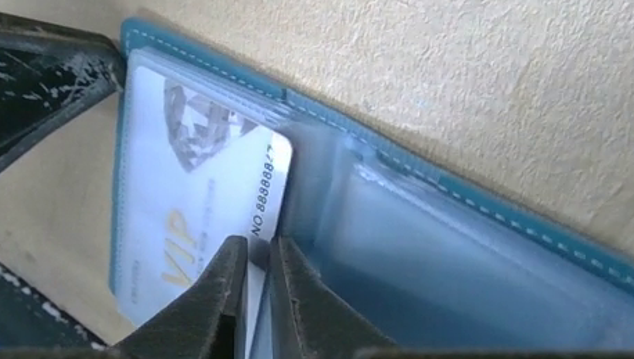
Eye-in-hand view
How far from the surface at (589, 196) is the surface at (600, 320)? 2.2cm
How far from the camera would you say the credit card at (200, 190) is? 15.6cm
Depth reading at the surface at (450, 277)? 12.7cm
